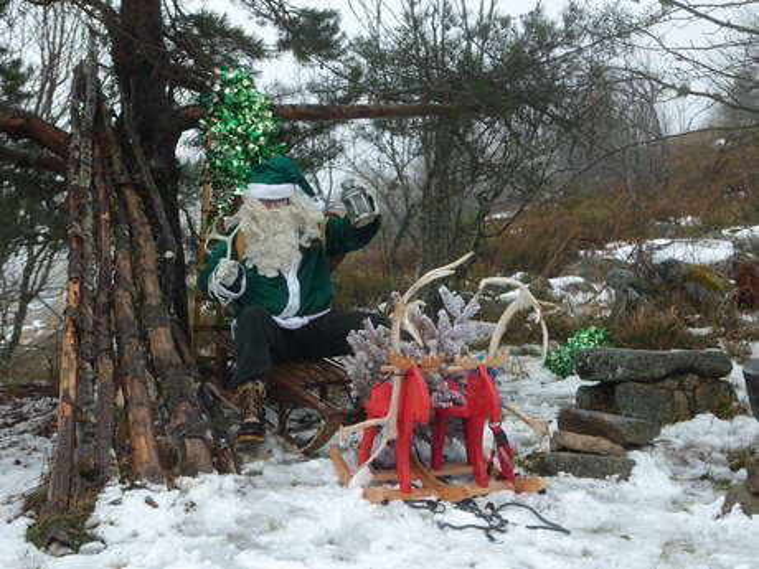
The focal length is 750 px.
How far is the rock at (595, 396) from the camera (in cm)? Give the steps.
Endpoints: (575, 397), (614, 397)
Physical size ≈ 24.7 cm
Apparent size = 614 − 575 = 39 px
Distance from the camera = focal length × physical size ÷ apparent size = 750 × 24.7 ÷ 39 = 475.0 cm
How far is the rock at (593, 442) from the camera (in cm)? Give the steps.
Endpoints: (550, 440), (626, 450)
Physical size ≈ 36.7 cm
Apparent size = √((626 − 550)² + (450 − 440)²) = 77 px
Distance from the camera = focal length × physical size ÷ apparent size = 750 × 36.7 ÷ 77 = 357.5 cm
